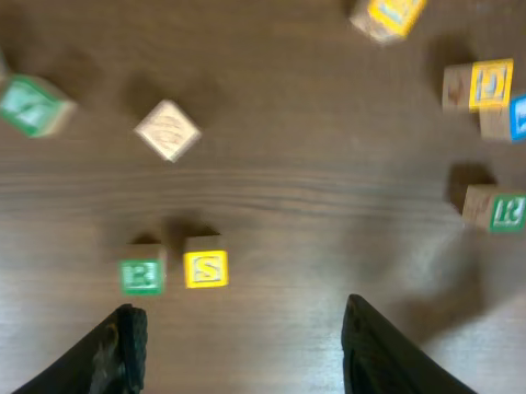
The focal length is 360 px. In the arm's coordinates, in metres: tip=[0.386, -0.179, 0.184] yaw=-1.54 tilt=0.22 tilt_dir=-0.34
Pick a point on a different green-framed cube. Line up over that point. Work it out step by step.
Different green-framed cube: at (495, 209)
Spot straight below the gripper: (211, 178)
Gap right in the image ≈ 0.223 m
Gap up in the image ≈ -0.021 m
Image right, in the arm's axes = (cos(yaw), sin(yaw)) = (cos(-1.54), sin(-1.54)) = (0.031, -1.000)
Image up, in the arm's axes = (-sin(yaw), cos(yaw)) = (1.000, 0.031)
Move = gap right × image right + gap up × image up = 0.223 × (0.031, -1.000) + (-0.021) × (1.000, 0.031) = (-0.014, -0.224) m
Goal = tip + move = (0.386, -0.179) + (-0.014, -0.224) = (0.372, -0.403) m
Distance to move = √((-0.014)² + (-0.224)²) = 0.224 m
Already lined up (within 0.02 m)? 0.224 ≥ 0.02, so no
